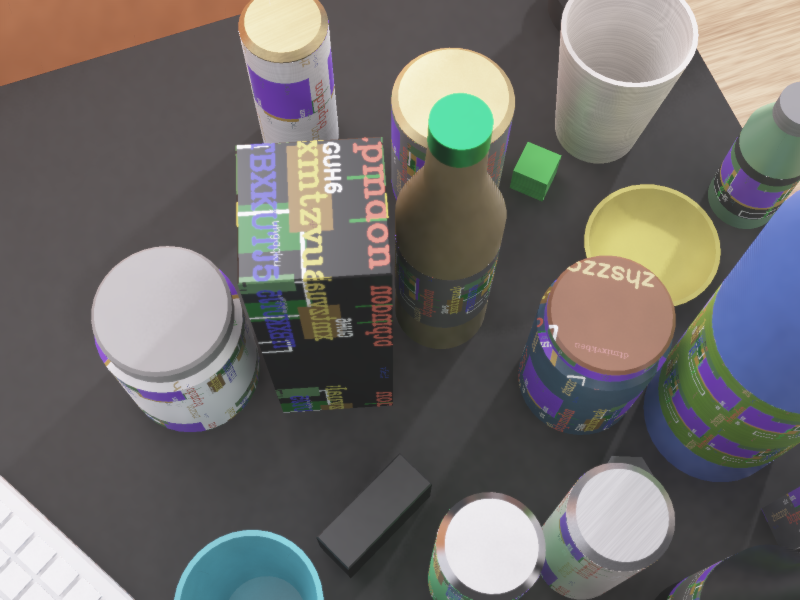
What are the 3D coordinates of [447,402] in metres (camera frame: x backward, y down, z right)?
(-0.668, 0.065, 0.030)

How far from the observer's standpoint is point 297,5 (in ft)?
2.030

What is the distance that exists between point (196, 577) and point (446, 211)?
0.236 meters

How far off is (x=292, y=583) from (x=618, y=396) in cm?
21.9

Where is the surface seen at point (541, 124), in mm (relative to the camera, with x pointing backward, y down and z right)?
(-745, -125, 100)

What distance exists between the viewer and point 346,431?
66.1 centimetres

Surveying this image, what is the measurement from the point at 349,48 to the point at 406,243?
0.263 meters

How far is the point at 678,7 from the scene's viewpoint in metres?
0.649

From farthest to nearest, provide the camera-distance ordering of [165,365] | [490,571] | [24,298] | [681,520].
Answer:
1. [24,298]
2. [681,520]
3. [165,365]
4. [490,571]

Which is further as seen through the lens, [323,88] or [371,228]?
[323,88]

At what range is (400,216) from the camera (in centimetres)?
55.6

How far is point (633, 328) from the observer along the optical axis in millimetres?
559

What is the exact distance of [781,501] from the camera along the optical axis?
2.007ft

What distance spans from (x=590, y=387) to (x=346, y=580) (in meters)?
0.190

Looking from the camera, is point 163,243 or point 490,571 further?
point 163,243

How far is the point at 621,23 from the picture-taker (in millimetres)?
687

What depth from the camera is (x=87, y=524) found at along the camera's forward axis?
0.638 meters
